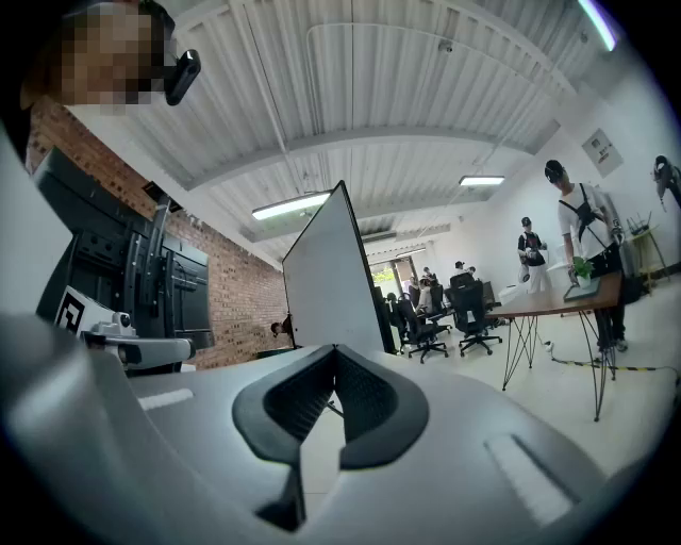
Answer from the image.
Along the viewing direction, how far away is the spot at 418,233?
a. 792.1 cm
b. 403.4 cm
b
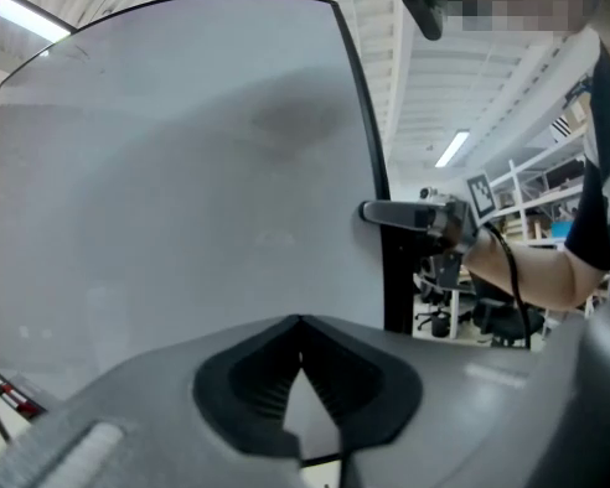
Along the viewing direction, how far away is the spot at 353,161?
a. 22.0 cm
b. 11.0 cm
a
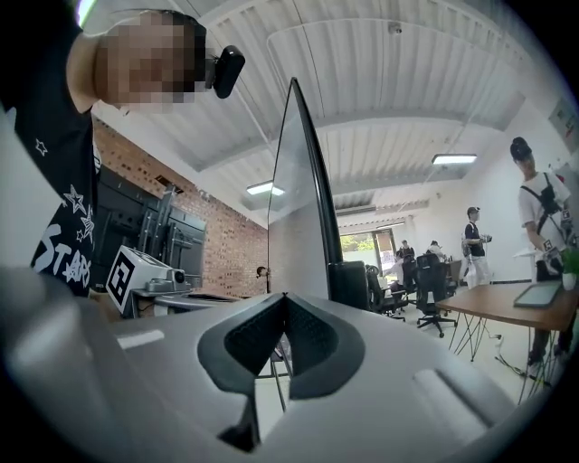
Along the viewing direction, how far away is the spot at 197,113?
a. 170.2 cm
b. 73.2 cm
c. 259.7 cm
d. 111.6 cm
d
